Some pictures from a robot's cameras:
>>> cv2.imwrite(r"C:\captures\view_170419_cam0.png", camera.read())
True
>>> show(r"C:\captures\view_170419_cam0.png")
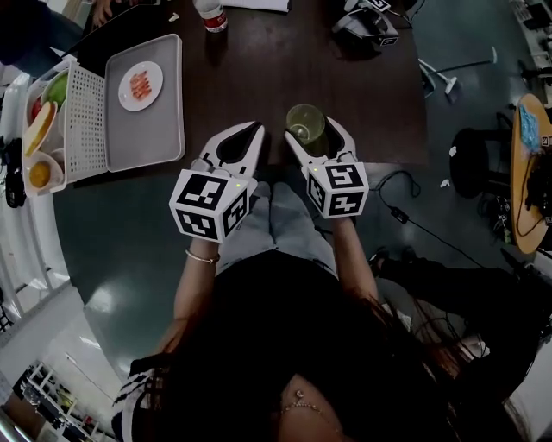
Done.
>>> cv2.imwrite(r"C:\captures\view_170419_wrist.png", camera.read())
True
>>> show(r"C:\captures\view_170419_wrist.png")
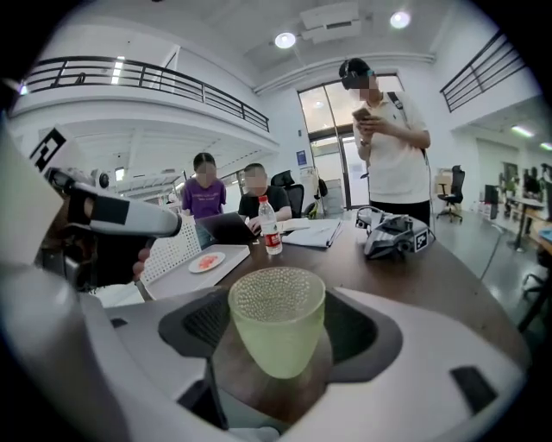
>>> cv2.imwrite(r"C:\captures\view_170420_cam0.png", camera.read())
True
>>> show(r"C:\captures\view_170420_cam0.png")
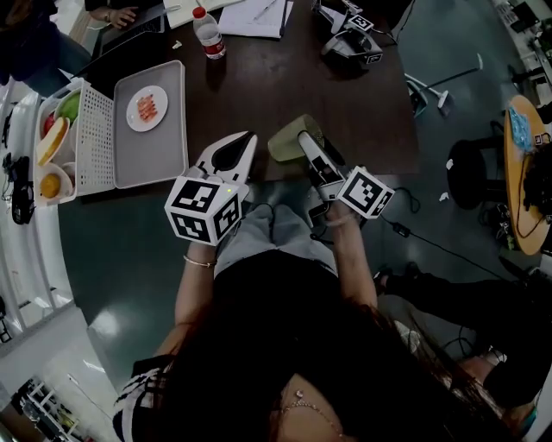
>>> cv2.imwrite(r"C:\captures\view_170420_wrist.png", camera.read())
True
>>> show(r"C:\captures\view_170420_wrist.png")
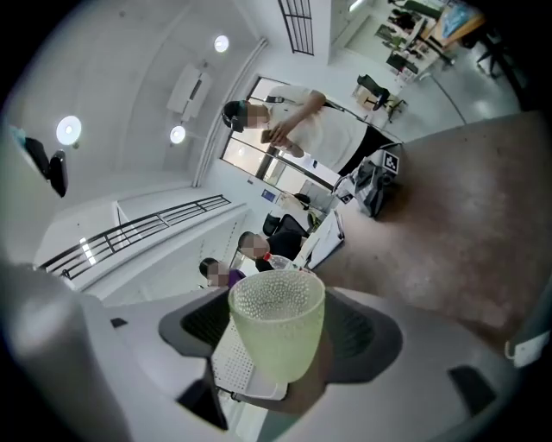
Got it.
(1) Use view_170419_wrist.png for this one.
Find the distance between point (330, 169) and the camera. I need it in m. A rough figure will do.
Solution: 3.7 m
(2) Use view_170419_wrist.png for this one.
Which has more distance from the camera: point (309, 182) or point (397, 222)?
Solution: point (309, 182)
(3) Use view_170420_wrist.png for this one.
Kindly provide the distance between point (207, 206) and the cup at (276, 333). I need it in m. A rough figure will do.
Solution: 4.3 m
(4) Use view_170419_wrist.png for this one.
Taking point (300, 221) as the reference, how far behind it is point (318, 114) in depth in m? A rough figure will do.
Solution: 2.5 m
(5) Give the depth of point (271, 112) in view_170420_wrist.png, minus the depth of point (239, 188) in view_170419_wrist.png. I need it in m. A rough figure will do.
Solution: -4.4 m
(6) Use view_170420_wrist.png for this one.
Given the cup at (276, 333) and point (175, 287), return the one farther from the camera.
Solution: point (175, 287)
